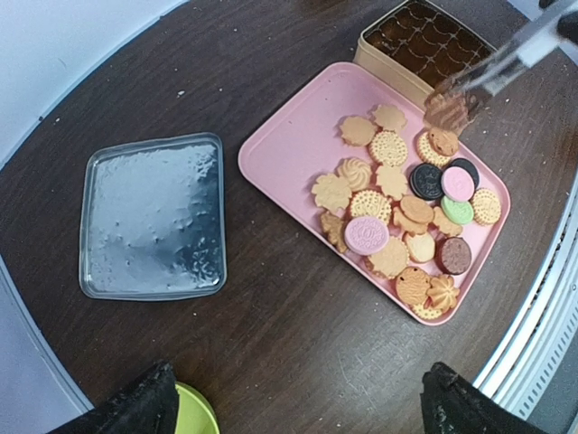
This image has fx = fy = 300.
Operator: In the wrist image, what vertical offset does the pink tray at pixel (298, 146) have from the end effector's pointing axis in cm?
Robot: Up by 2.8 centimeters
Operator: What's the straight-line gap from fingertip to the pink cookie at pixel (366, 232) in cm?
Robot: Approximately 22.4 centimeters
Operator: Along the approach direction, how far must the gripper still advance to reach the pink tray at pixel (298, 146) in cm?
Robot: Approximately 29.1 centimeters
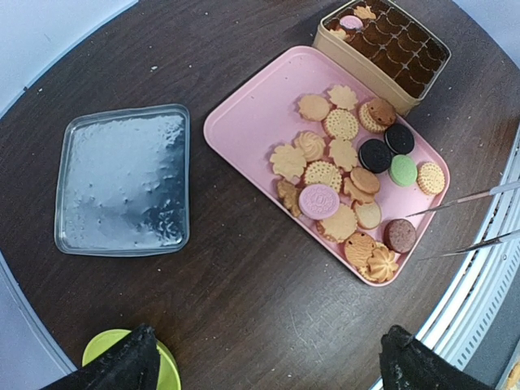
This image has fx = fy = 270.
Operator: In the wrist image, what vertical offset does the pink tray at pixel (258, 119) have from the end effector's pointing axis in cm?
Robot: Up by 4.5 centimeters
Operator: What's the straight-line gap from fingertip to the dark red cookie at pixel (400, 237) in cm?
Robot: Approximately 27.1 centimeters
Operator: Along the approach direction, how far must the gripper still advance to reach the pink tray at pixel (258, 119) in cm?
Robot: Approximately 28.9 centimeters
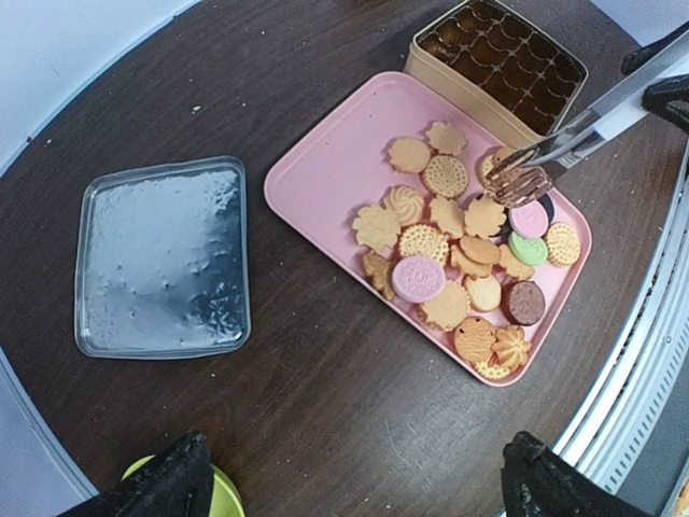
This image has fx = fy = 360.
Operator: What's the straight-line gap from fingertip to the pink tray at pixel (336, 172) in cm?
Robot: Approximately 29.1 centimeters
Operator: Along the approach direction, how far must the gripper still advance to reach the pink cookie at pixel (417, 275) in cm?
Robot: Approximately 21.1 centimeters
